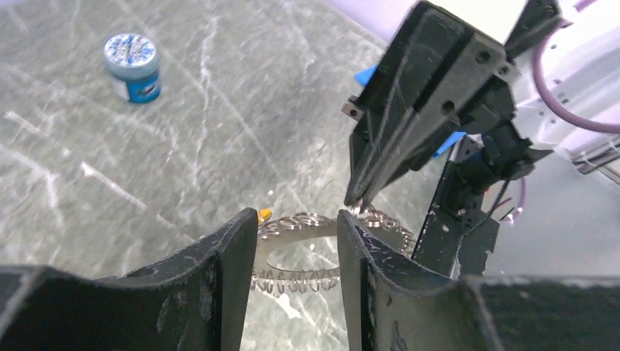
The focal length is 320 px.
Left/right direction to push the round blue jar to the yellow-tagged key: right.
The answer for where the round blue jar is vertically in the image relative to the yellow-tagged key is up.
